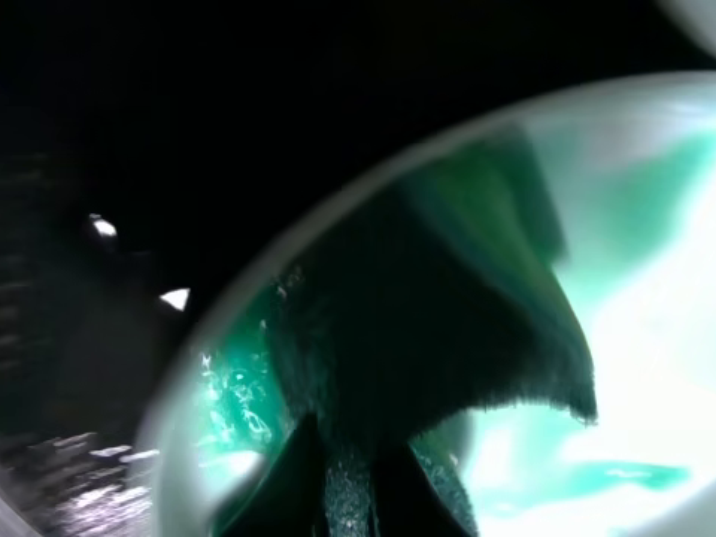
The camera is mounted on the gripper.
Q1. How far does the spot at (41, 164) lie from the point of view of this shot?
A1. Somewhere near 7.7cm.

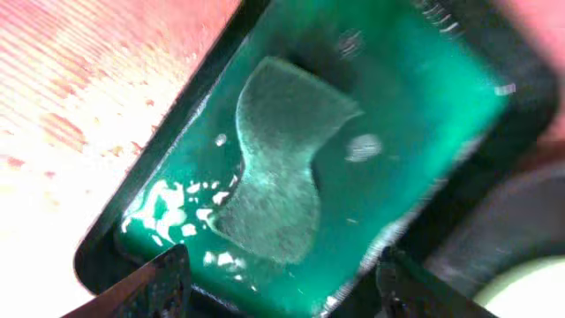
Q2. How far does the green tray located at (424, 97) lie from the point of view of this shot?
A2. Somewhere near 19.7cm.

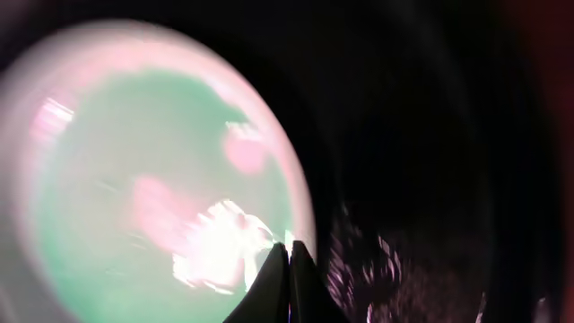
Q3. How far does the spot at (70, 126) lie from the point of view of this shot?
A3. Somewhere near 15.9cm.

